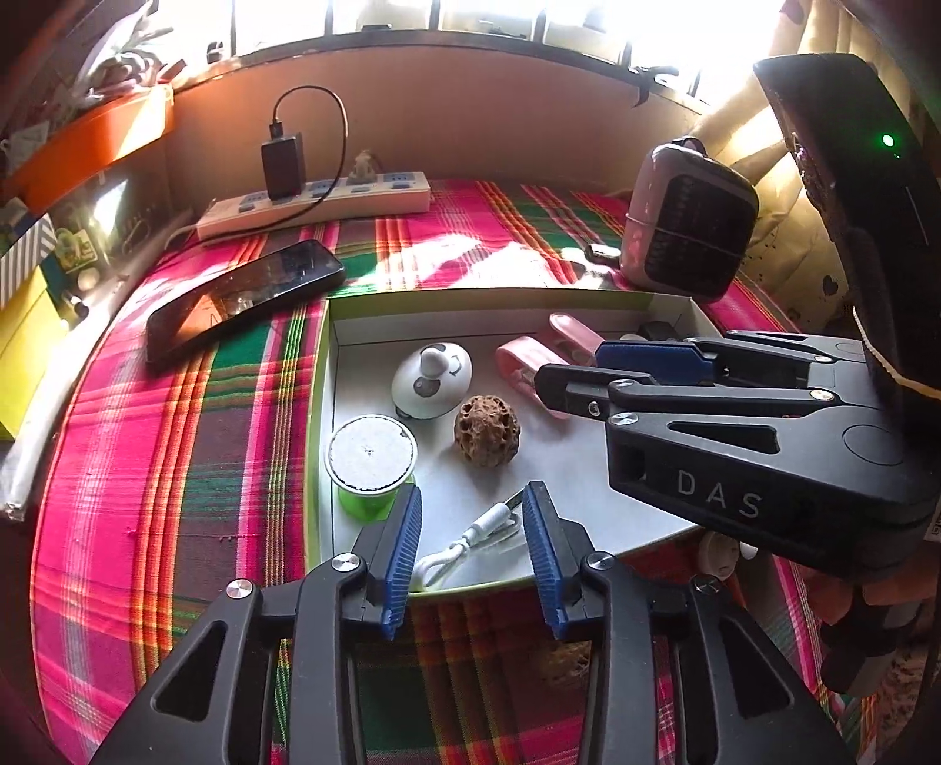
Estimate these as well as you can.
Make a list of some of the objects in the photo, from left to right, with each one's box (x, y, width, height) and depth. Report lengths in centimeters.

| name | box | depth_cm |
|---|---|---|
| black smartphone | [146, 240, 199, 127] | 21.6 |
| white power strip | [196, 172, 235, 68] | 31.1 |
| black power adapter | [261, 119, 45, 81] | 26.3 |
| shallow white box | [305, 289, 414, 303] | 20.1 |
| green round container | [324, 414, 94, 109] | 12.4 |
| white egg-shaped toy | [392, 342, 80, 78] | 16.6 |
| white charging cable | [410, 491, 113, 101] | 14.0 |
| brown walnut | [455, 395, 65, 72] | 14.6 |

